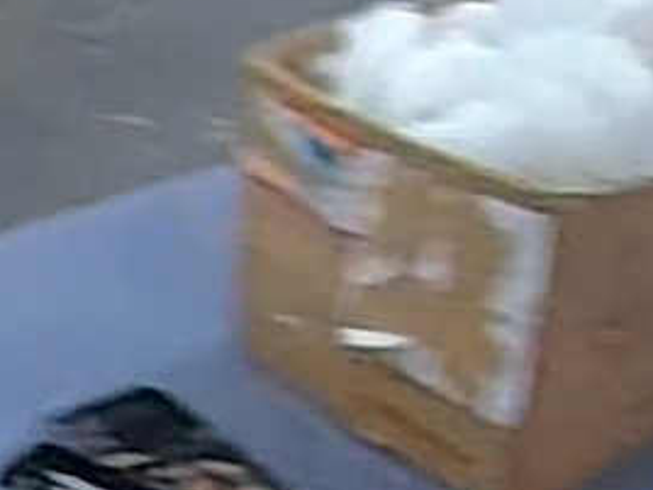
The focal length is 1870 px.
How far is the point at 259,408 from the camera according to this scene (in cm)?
105.1

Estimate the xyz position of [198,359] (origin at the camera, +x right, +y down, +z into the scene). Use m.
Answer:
(-0.074, 0.066, 1.095)

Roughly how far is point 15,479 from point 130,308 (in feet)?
0.551

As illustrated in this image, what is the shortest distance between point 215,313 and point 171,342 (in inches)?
1.71

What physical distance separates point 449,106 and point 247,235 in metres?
0.155

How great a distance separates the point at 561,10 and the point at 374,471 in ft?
0.902

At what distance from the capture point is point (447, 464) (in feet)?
3.319

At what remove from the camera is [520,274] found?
0.970 meters

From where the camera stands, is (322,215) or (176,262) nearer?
(322,215)

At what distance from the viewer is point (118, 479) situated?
40.42 inches

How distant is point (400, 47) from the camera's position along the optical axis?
107.3cm

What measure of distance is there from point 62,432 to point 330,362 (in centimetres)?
15.4

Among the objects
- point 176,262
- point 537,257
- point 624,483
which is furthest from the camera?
point 176,262

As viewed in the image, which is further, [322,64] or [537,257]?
[322,64]

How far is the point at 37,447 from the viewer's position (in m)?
1.045

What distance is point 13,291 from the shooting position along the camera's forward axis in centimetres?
117.2

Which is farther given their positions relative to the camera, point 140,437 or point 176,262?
point 176,262

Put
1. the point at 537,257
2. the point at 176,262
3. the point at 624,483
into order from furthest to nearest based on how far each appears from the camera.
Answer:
1. the point at 176,262
2. the point at 624,483
3. the point at 537,257

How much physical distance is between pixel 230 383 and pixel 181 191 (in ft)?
1.041

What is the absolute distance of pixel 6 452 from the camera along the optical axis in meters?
1.049

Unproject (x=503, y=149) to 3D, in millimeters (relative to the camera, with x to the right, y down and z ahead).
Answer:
(91, -49, 960)

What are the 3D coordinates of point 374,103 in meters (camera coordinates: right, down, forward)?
(0.027, -0.079, 1.046)

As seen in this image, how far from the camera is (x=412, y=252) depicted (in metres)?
1.011
